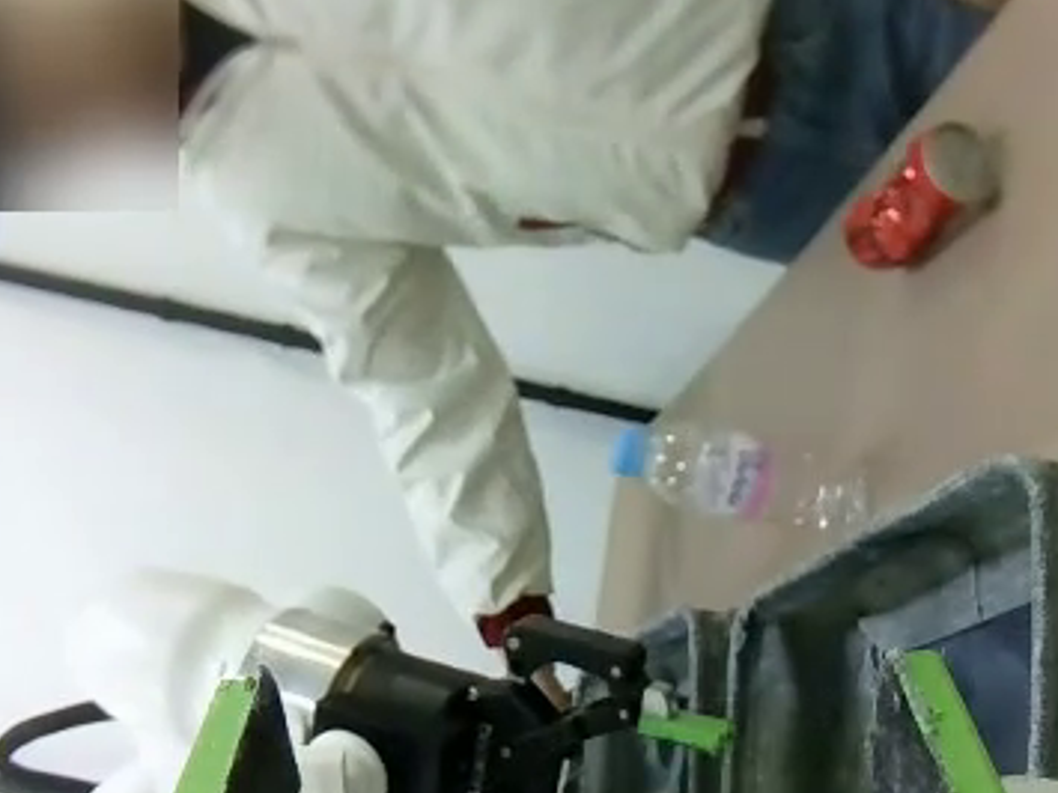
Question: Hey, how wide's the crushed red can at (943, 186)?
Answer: About 46 millimetres

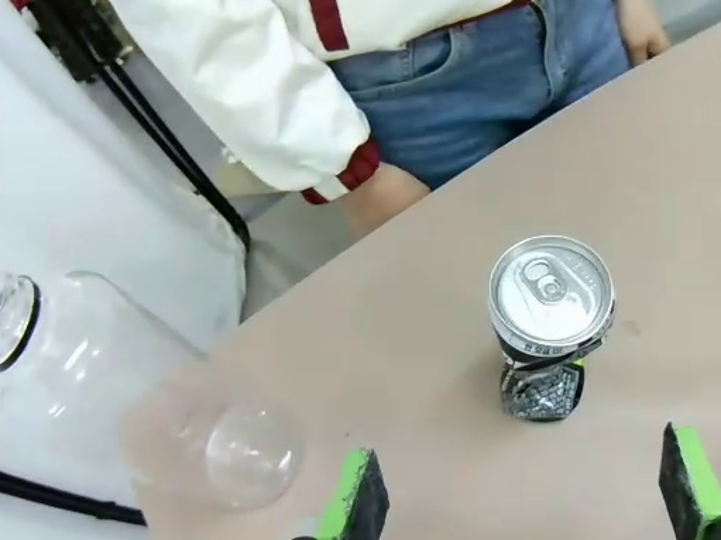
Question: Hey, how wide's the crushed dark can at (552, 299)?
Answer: About 49 millimetres

